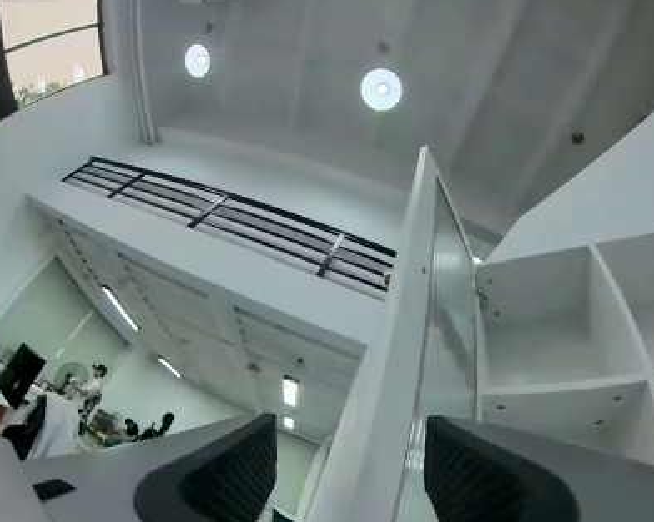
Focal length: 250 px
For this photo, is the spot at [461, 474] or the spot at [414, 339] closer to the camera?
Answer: Looks like the spot at [461, 474].
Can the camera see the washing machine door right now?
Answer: No.
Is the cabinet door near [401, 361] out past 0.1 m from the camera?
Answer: Yes.
